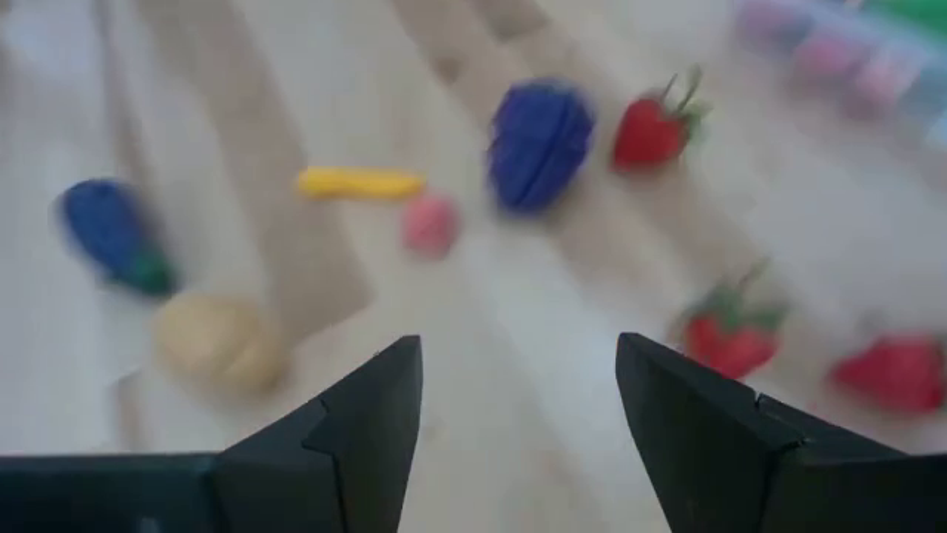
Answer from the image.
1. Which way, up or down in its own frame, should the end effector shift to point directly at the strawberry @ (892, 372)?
down
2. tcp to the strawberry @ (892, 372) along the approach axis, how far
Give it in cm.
5.9
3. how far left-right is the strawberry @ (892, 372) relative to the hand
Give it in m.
right: 0.146
